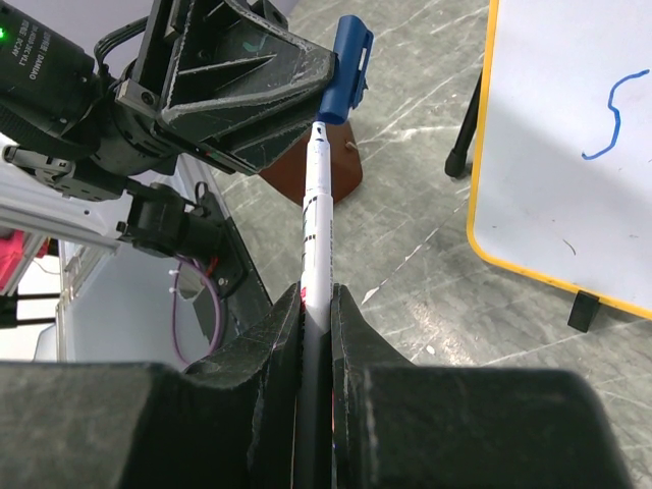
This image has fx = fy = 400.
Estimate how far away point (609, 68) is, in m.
0.228
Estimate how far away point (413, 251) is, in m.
0.400
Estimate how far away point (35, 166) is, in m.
0.276
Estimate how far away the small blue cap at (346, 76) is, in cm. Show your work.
True size ≈ 4.1 cm
Endpoints: (336, 125), (360, 19)
Size in pixels = √((360 − 336)² + (125 − 19)²) = 109 px
Distance from the camera = focal length × true size ÷ size in pixels = 400 × 4.1 ÷ 109 = 15.0 cm
